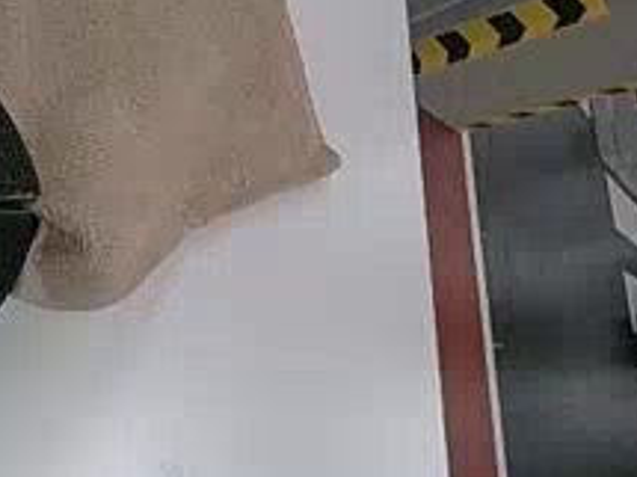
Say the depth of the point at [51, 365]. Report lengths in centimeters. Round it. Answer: ~27 centimeters
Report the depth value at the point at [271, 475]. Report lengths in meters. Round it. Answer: ~0.38 meters
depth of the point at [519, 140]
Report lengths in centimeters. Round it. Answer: ~414 centimeters
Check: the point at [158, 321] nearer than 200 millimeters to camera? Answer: no
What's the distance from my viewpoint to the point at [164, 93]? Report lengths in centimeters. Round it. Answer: ~33 centimeters
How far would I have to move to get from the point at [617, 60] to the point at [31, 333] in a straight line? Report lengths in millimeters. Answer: ~2619 millimeters
